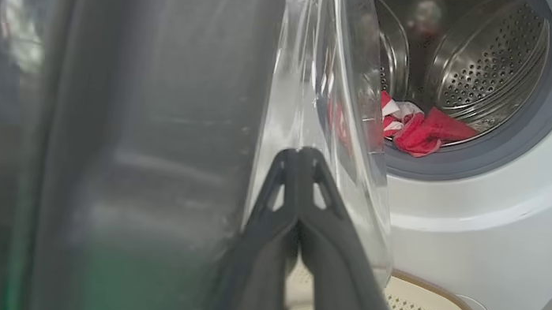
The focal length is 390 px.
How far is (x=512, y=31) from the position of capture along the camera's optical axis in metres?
0.701

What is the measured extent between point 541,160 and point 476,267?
0.200m

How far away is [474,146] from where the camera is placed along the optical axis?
1.780 feet

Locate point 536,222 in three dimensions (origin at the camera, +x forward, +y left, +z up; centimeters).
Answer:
(51.9, -36.6, -9.6)

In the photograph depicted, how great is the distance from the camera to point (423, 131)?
23.01 inches

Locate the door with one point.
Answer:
(148, 58)

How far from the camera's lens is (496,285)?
60.0 centimetres

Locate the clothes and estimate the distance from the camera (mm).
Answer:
(420,124), 615 mm

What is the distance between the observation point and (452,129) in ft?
1.983

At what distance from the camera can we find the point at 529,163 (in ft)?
1.646

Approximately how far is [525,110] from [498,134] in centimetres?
4.9

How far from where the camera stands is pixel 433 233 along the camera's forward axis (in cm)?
58.3

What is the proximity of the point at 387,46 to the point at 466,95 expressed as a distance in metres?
0.201

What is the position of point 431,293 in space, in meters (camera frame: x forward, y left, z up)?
(0.626, -0.255, -0.228)

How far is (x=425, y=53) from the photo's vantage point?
0.811 m

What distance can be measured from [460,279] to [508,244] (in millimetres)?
102
